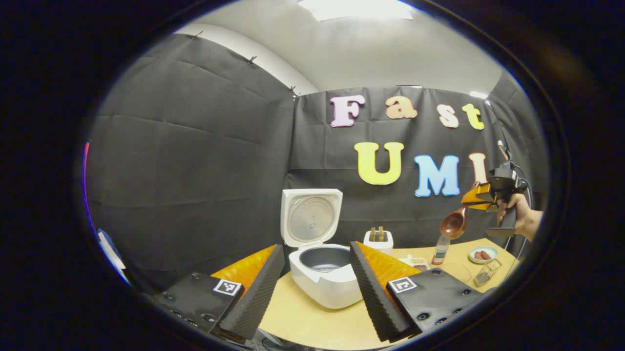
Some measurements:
Of the surface at <394, 193> and the surface at <331, 169>, the camera is farther from the surface at <331, 169>.
Relative to the camera, the surface at <315, 118> is deeper than the white toaster at pixel <378, 240> by 63.5 cm.
From where the picture was taken, the surface at <407, 214> is about 88.8 cm away.
A straight line from the white toaster at pixel <378, 240> to the surface at <394, 193> would be 43.0 cm long.
From where the picture was taken, the surface at <308, 98> is about 138.7 cm away.
From the lens, the surface at <265, 151> is about 111.4 cm away.
The distance from the camera to the surface at <236, 129> is 86.8 cm.
The distance separating the surface at <308, 98> and the surface at <236, 129> is roughly 88.7 cm.
